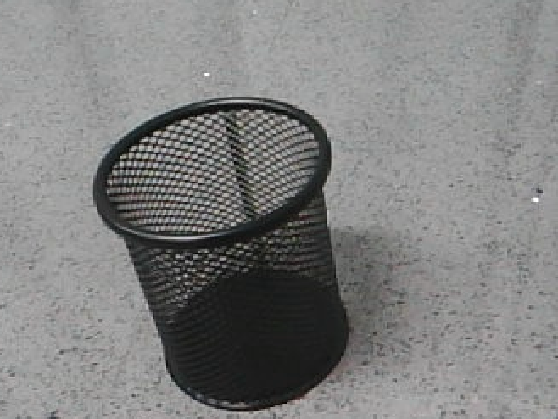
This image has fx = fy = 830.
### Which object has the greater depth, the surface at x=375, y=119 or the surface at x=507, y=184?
The surface at x=375, y=119.

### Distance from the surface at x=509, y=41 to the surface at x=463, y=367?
About 11.0 in.

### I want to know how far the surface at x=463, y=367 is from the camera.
About 13.4 in.

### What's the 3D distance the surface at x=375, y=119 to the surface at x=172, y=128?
About 7.3 in.

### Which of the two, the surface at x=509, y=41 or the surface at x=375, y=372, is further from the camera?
The surface at x=509, y=41.

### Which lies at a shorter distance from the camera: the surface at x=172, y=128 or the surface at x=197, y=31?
The surface at x=172, y=128.

